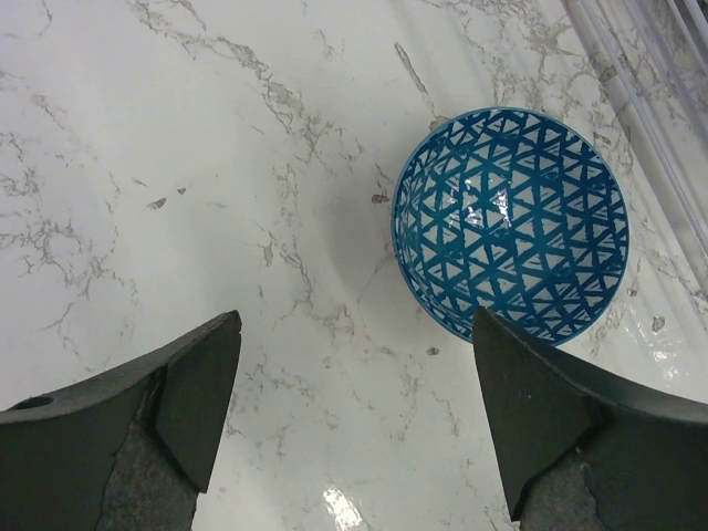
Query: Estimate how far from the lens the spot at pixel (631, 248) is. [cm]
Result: roughly 27.1 cm
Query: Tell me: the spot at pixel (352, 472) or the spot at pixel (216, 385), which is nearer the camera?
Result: the spot at pixel (216, 385)
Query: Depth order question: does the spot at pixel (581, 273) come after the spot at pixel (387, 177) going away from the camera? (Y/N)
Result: N
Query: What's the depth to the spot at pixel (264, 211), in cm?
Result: roughly 24.9 cm
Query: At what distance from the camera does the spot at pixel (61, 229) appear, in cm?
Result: roughly 23.7 cm
